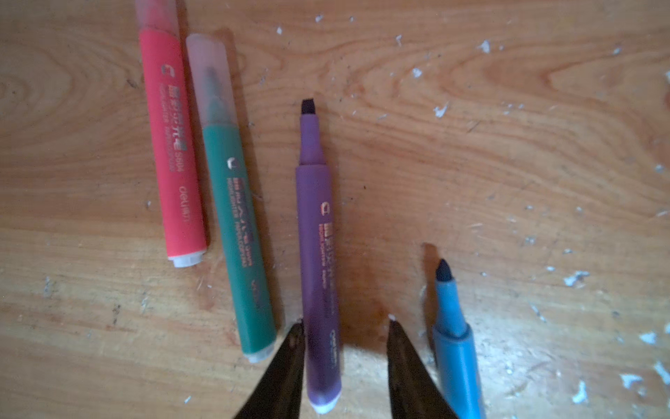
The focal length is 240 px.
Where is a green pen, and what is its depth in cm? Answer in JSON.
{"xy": [239, 236], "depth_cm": 10.3}
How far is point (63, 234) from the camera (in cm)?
13.4
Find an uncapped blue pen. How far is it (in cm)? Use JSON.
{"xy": [451, 326], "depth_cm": 9.1}
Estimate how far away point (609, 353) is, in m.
0.093
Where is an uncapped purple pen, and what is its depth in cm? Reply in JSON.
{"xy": [317, 236], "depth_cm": 9.5}
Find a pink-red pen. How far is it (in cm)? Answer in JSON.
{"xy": [173, 152], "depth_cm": 10.6}
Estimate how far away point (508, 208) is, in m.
0.095
